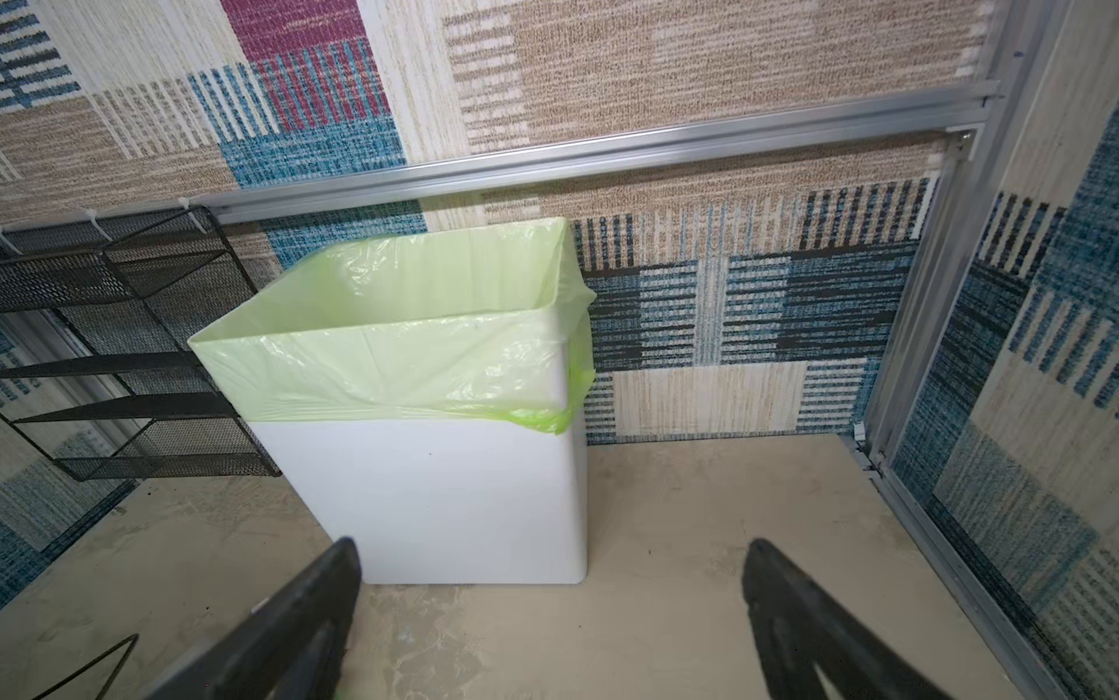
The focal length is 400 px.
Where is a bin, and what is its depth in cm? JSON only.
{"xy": [402, 368], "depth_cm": 28.3}
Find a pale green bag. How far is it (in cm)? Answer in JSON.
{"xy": [429, 324], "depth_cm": 26.4}
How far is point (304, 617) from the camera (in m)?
0.074
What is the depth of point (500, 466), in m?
0.332
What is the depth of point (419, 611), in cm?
42.7
